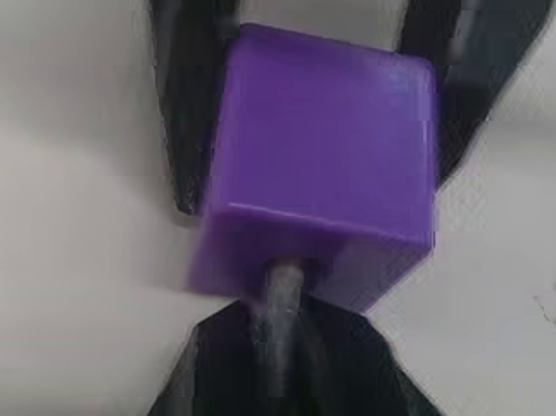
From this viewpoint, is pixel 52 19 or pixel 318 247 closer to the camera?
pixel 318 247

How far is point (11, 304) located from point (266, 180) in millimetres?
45

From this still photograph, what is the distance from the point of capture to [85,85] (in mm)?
123

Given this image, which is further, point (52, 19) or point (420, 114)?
point (52, 19)

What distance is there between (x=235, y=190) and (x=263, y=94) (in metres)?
0.015

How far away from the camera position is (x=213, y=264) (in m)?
0.095

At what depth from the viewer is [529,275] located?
0.404ft

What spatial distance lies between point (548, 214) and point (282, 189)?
0.067m

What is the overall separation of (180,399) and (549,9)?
0.073 m

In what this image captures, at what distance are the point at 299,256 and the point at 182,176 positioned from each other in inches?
0.94

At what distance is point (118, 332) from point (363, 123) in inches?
1.86

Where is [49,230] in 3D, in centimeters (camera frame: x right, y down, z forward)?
(-3.7, 0.4, 10.7)

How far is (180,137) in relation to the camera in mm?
99

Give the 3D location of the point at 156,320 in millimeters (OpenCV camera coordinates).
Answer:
(-19, 17, 103)

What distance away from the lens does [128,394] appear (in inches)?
3.78

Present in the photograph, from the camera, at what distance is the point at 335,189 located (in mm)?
88

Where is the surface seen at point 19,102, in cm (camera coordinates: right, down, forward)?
(-4.6, -1.9, 11.9)

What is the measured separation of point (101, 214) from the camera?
0.110 metres

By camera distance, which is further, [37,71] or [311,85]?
[37,71]

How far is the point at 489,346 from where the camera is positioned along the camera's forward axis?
114 mm

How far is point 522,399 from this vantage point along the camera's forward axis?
0.362ft
